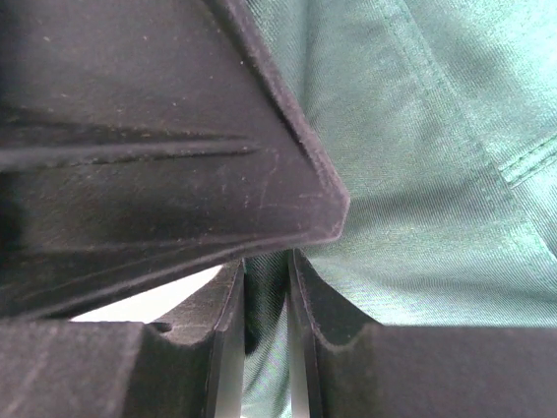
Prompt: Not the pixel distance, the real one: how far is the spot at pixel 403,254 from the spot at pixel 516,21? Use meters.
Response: About 0.080 meters.

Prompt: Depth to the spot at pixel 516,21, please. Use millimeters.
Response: 108 millimeters.

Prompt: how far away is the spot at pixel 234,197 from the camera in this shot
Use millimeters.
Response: About 75 millimeters from the camera.

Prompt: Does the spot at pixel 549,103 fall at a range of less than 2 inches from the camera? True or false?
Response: false

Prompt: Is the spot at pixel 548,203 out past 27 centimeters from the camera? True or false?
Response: false

